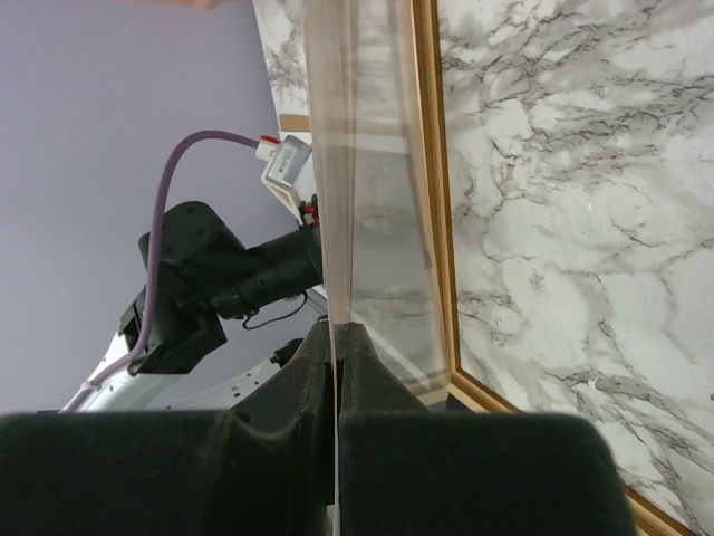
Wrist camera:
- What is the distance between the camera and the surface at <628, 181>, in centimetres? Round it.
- Around 25 centimetres
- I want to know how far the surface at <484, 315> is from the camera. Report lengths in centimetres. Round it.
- Around 41 centimetres
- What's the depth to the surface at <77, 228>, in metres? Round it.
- Around 0.71 metres
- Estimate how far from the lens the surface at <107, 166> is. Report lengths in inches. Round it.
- Around 28 inches
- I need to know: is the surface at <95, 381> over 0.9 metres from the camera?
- No
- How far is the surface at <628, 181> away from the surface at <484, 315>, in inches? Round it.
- Around 7 inches
